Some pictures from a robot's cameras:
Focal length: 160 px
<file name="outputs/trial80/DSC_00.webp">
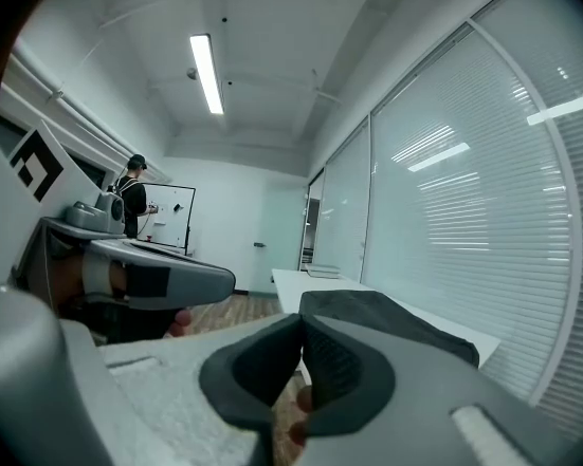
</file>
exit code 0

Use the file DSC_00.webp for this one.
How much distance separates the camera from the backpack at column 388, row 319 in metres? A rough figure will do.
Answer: 0.4 meters
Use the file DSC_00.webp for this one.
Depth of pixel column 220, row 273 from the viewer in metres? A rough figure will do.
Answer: 0.1 meters
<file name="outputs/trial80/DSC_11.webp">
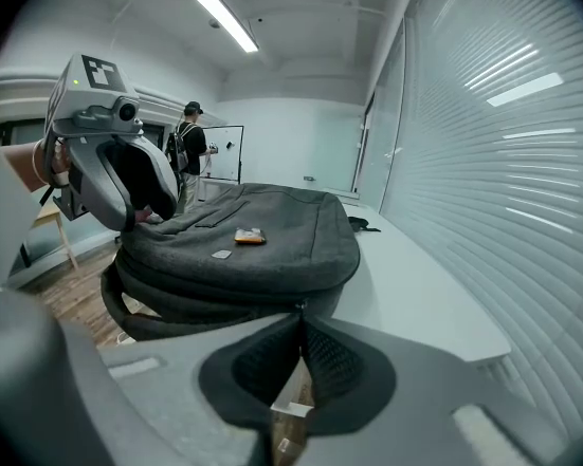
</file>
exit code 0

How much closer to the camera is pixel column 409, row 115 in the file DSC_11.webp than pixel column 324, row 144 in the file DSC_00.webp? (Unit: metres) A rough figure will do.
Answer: 1.9 meters
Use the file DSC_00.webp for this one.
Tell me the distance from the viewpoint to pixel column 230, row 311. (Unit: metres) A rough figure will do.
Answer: 2.2 meters
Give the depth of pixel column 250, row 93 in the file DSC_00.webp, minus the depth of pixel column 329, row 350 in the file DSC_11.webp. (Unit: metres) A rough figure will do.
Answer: 2.1 meters
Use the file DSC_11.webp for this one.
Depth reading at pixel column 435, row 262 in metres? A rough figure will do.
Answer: 0.3 meters
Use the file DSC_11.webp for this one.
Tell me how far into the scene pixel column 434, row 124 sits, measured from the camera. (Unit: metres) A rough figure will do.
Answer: 0.4 meters
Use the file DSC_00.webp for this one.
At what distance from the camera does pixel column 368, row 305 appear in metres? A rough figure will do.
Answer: 0.4 meters
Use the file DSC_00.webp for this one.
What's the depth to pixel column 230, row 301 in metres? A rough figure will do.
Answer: 2.6 meters
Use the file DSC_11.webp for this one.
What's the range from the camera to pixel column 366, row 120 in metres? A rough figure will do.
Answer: 2.3 meters
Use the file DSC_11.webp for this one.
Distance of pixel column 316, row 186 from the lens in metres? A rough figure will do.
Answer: 2.9 meters
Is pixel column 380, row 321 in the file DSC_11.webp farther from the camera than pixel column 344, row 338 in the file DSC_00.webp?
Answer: yes
